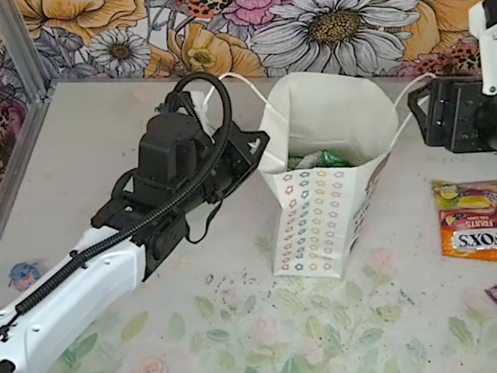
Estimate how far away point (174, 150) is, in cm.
62.0
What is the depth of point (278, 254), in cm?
90.0
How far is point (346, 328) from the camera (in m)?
0.900
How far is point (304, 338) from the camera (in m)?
0.890
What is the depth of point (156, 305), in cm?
92.8
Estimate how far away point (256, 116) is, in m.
0.822
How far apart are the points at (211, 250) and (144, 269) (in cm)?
39.5
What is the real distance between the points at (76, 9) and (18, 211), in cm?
39.7
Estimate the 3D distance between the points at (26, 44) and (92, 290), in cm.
80.9
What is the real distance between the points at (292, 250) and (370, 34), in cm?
50.5
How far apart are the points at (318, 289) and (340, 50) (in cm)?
51.1
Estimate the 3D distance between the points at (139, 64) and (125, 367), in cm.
63.1
